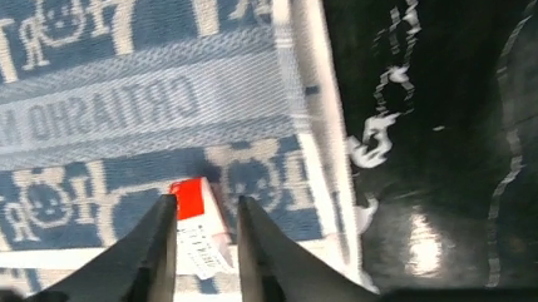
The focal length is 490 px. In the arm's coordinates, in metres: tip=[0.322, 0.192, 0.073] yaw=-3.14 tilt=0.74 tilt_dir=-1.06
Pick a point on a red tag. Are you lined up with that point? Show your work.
Red tag: pixel (186, 189)
Where the gripper would land if lowered vertically: (268, 157)
Gap right in the picture ≈ -0.027 m
Gap up in the picture ≈ -0.010 m
Picture right, in the arm's axes = (cos(yaw), sin(yaw)) = (cos(-3.14), sin(-3.14)) = (-1.000, -0.002)
Picture up, in the arm's axes = (-sin(yaw), cos(yaw)) = (0.002, -1.000)
Move = gap right × picture right + gap up × picture up = -0.027 × (-1.000, -0.002) + (-0.010) × (0.002, -1.000) = (0.027, 0.010) m
Goal = tip + move = (0.322, 0.192) + (0.027, 0.010) = (0.349, 0.202) m
Length of the move = √(0.027² + 0.010²) = 0.029 m
Lined up (within 0.02 m)? 0.029 ≥ 0.02, so no
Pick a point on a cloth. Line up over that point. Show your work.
Cloth: pixel (60, 13)
Where the gripper would land if lowered vertically: (268, 157)
Gap right in the picture ≈ -0.096 m
Gap up in the picture ≈ 0.060 m
Picture right, in the arm's axes = (cos(yaw), sin(yaw)) = (cos(-3.14), sin(-3.14)) = (-1.000, -0.002)
Picture up, in the arm's axes = (-sin(yaw), cos(yaw)) = (0.002, -1.000)
Move = gap right × picture right + gap up × picture up = -0.096 × (-1.000, -0.002) + 0.060 × (0.002, -1.000) = (0.096, -0.060) m
Goal = tip + move = (0.322, 0.192) + (0.096, -0.060) = (0.418, 0.132) m
Length of the move = √(0.096² + (-0.060)²) = 0.113 m
Lined up before the move (within 0.02 m)? 0.113 ≥ 0.02, so no
